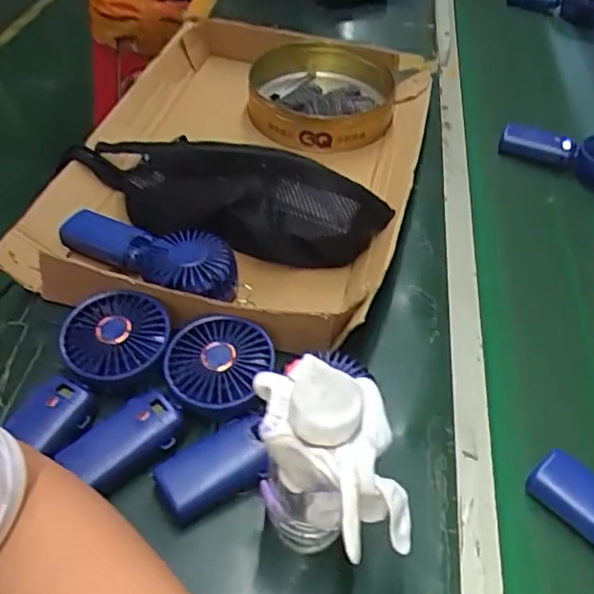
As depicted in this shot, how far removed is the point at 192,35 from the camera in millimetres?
820

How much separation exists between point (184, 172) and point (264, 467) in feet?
0.99

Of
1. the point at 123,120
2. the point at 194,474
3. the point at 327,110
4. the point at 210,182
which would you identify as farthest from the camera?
the point at 123,120

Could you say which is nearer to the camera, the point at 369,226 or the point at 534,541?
the point at 534,541

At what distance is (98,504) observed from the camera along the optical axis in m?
0.40

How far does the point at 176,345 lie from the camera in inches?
19.96

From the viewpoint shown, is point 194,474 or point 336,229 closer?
point 194,474

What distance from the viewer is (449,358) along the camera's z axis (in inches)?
22.13

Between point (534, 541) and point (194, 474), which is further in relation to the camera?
point (534, 541)

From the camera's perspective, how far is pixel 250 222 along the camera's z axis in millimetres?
588

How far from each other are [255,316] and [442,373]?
17.4cm

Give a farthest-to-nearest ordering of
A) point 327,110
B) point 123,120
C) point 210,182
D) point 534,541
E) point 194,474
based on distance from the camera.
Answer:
1. point 123,120
2. point 327,110
3. point 210,182
4. point 534,541
5. point 194,474

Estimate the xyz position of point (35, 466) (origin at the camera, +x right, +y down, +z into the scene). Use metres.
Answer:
(-0.164, 0.106, 0.392)

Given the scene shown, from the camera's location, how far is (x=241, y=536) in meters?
0.47

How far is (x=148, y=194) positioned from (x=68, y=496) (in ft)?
1.08

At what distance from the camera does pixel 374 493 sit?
0.35m

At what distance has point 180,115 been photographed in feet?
2.92

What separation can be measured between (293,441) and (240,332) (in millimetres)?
180

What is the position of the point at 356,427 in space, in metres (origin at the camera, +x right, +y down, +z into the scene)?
(0.034, 0.074, 0.355)

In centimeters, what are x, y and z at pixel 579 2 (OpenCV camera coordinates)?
(48.5, -50.6, 107.5)

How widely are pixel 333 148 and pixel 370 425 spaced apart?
1.481ft

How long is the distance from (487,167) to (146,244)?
45.7cm

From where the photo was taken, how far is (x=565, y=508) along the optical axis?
477 mm
